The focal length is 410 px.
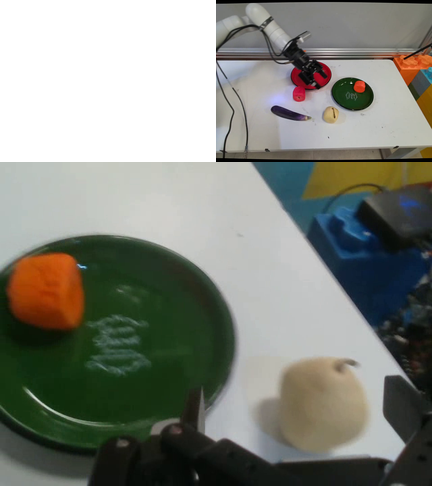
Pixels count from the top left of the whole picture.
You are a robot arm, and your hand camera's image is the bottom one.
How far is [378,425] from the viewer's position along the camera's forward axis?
0.390 m

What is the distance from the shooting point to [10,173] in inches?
18.96

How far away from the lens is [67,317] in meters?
0.350

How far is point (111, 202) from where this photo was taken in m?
0.494

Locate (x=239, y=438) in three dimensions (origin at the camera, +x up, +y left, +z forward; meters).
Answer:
(-0.099, -0.020, 0.352)

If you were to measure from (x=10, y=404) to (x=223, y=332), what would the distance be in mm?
186

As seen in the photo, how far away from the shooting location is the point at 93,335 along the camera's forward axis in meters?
0.376

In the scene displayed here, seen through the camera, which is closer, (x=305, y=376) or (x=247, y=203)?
(x=305, y=376)

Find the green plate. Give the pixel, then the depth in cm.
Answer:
(169,385), 36.1 cm

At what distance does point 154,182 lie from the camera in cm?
53.5

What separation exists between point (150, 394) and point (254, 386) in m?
0.099

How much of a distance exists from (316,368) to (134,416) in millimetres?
152

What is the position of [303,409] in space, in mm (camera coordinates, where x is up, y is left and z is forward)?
(-66, -66, 310)

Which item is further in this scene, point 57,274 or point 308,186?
point 308,186

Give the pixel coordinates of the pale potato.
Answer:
(324, 403)

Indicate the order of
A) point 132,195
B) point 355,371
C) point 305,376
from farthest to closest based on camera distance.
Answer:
1. point 132,195
2. point 355,371
3. point 305,376

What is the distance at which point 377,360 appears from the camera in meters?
0.438

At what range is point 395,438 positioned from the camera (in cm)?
38.6

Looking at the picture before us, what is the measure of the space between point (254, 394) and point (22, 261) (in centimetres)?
23.6
